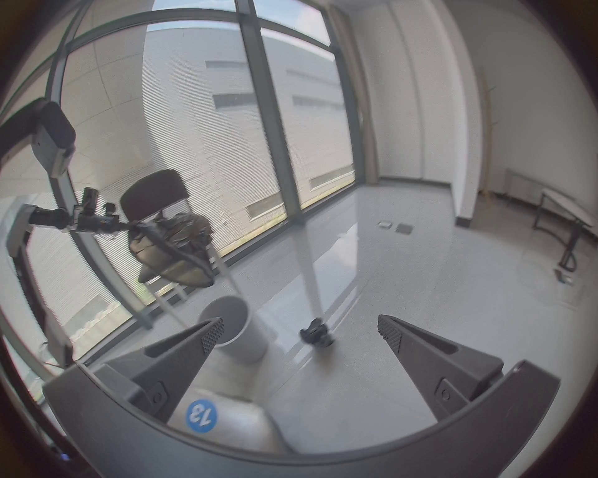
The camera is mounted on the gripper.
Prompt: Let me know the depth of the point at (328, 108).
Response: 165.0 centimeters

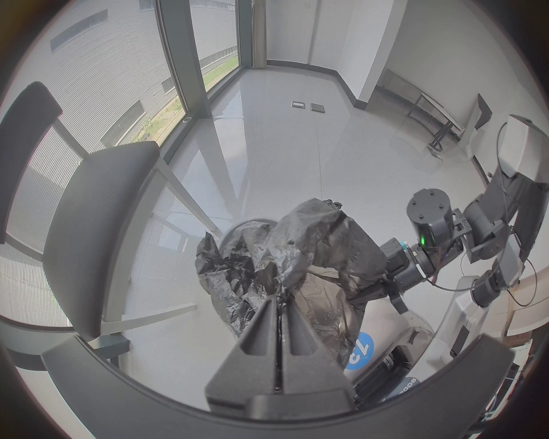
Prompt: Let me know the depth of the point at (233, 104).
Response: 103.5 centimeters

